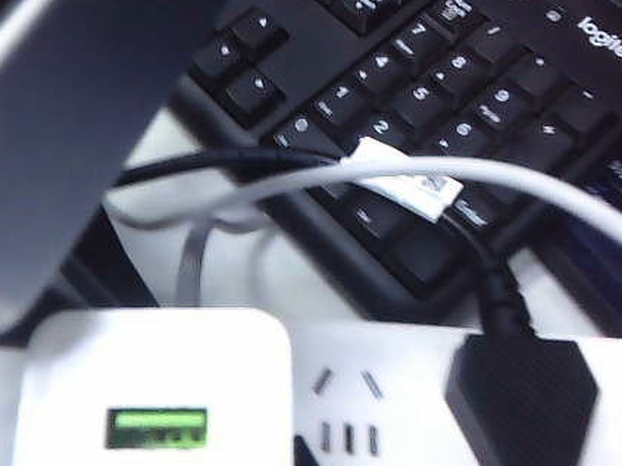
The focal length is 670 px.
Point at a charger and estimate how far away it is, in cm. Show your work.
Location: (150, 429)
Edge pixels: (18, 427), (291, 427)
Span in the image = 291 - 18 = 273 px
Actual span ≈ 3.2 cm
Depth = focal length · actual span / span in the image = 670 · 3.2 / 273 = 7.9 cm
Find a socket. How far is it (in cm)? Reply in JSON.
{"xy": [418, 465], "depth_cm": 17.5}
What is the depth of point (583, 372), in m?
0.167
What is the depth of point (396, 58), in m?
0.241
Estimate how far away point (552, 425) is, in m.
0.162
